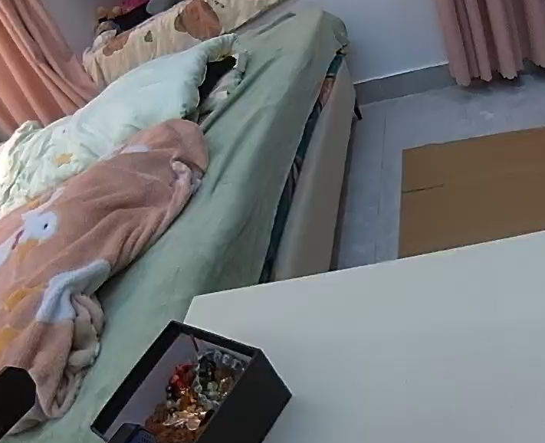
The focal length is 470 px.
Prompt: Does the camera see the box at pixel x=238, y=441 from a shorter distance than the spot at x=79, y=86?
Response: Yes

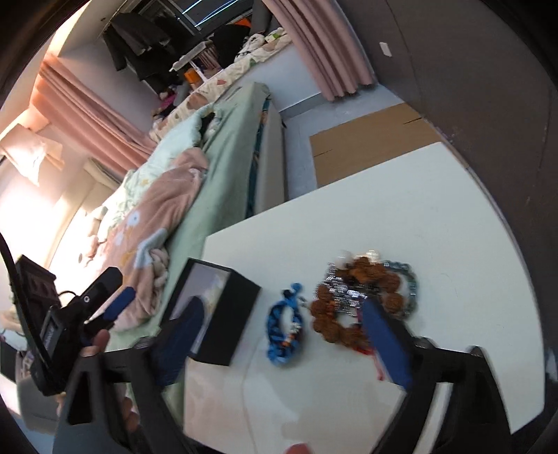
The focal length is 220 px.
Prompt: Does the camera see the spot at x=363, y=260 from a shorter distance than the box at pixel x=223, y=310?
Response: Yes

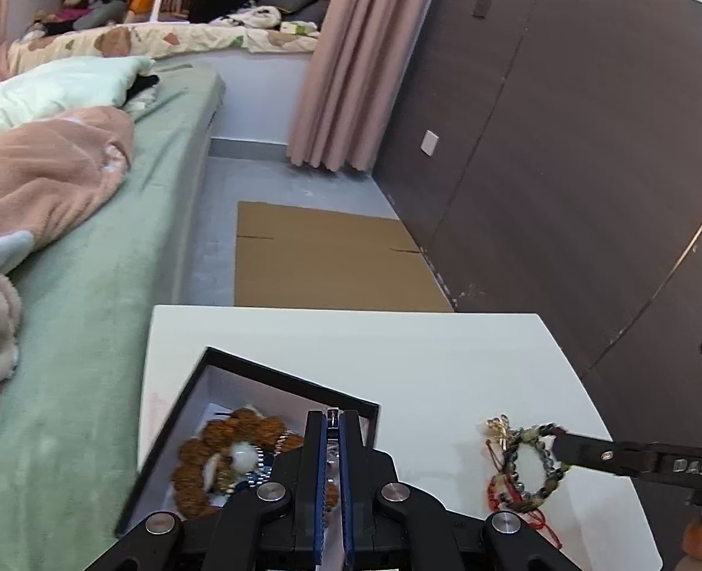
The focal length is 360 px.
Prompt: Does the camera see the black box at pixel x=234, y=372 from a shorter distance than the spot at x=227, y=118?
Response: Yes

